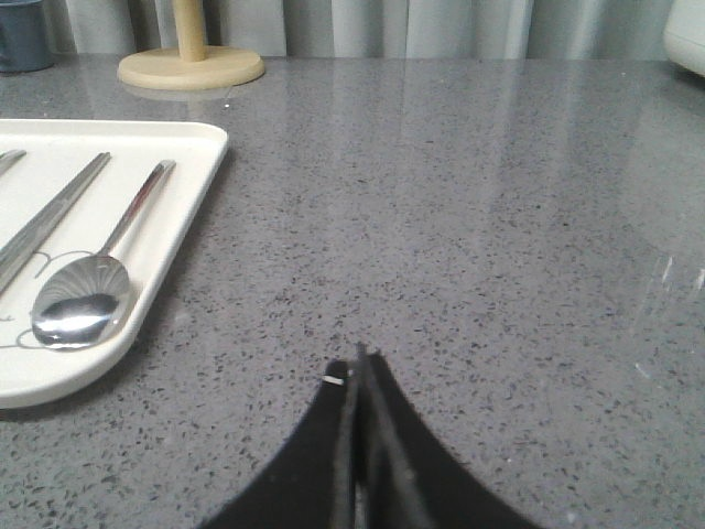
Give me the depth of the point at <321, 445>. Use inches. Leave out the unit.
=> 3.1
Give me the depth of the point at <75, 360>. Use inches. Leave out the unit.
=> 8.1
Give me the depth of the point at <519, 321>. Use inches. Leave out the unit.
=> 9.1
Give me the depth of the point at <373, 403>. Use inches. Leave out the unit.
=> 3.6
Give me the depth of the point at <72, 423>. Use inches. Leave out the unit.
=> 7.1
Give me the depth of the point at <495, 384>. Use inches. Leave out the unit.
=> 7.9
